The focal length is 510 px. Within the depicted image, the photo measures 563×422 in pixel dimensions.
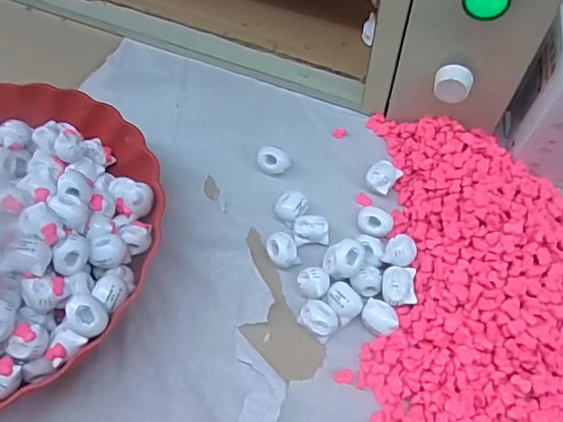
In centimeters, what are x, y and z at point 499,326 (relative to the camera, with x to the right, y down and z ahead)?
(13.5, 7.2, 31.4)

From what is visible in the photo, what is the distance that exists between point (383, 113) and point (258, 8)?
0.176m

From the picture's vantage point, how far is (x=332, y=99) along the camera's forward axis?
44.2cm

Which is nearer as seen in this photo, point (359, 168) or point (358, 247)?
point (358, 247)

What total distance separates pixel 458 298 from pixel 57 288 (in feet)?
0.815

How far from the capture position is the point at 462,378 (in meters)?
0.315

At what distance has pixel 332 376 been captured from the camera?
325 millimetres

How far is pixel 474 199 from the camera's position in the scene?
347 millimetres

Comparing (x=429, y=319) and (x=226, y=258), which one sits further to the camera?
(x=226, y=258)

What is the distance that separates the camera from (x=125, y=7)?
0.498 m

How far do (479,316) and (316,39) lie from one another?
286 millimetres

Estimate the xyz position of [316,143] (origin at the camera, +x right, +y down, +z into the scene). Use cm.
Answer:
(3.0, -5.7, 42.4)

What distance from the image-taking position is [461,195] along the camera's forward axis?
0.359 metres

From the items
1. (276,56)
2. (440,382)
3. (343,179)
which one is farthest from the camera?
(276,56)

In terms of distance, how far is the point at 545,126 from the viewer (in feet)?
1.156

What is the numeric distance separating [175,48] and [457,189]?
0.931 ft

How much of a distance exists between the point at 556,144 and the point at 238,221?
0.238 metres

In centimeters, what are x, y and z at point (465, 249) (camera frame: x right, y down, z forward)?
(12.4, 2.6, 33.9)

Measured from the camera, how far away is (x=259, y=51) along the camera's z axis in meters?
0.461

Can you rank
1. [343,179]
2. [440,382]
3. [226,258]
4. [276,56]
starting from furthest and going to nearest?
[276,56] → [343,179] → [226,258] → [440,382]

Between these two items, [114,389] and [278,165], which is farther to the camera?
[278,165]

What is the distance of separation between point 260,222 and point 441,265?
13.4cm

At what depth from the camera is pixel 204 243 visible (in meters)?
0.373
